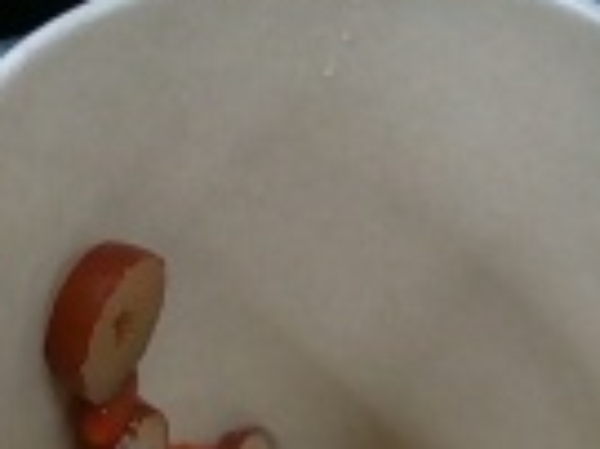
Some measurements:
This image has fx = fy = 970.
Does the spot at (344, 162) lie beyond 6.9 centimeters of the camera?
yes
Report the point-to-point distance between the spot at (402, 140) and the spot at (571, 211). Give it in cm. Round it.
2
Which of the spot at (348, 251) and the spot at (375, 100) is at the greater distance from the camera?
spot at (348, 251)
Length of the straight line joining the spot at (100, 446) and the spot at (344, 162), in cm? Round it.
5
At what distance from the camera does the spot at (100, 446) appear, in cm? Round it.
12
